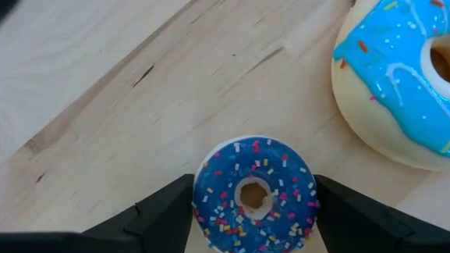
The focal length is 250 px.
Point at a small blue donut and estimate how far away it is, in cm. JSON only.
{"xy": [256, 241], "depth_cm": 9.0}
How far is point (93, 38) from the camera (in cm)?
11.1
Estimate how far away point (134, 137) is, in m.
0.108
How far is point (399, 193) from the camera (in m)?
0.104
